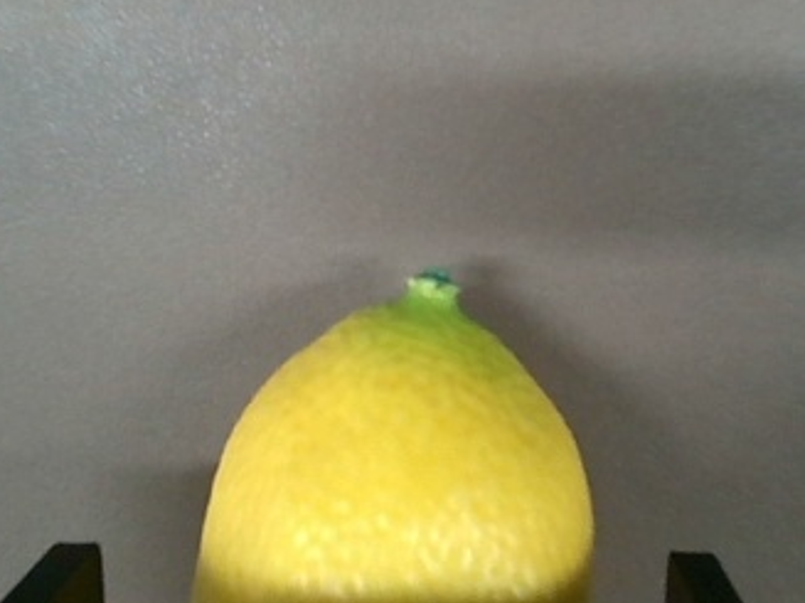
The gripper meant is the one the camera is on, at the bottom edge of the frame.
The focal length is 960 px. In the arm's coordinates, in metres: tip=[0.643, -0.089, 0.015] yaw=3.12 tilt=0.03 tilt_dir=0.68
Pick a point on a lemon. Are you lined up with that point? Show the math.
Lemon: at (392, 562)
Spot straight below the gripper: (386, 597)
Offset right in the picture: about 0.004 m
Offset up in the picture: about 0.022 m
Picture right, in the arm's axes = (cos(yaw), sin(yaw)) = (cos(3.12), sin(3.12)) = (-1.000, 0.022)
Picture up, in the arm's axes = (-sin(yaw), cos(yaw)) = (-0.022, -1.000)
Move = offset right * picture right + offset up * picture up = 0.004 * (-1.000, 0.022) + 0.022 * (-0.022, -1.000) = (-0.004, -0.022) m
Goal = tip + move = (0.643, -0.089) + (-0.004, -0.022) = (0.639, -0.111) m
Distance to move = sqrt((-0.004)^2 + (-0.022)^2) = 0.022 m
Lined up (within 0.02 m)? 0.022 >= 0.02, so no
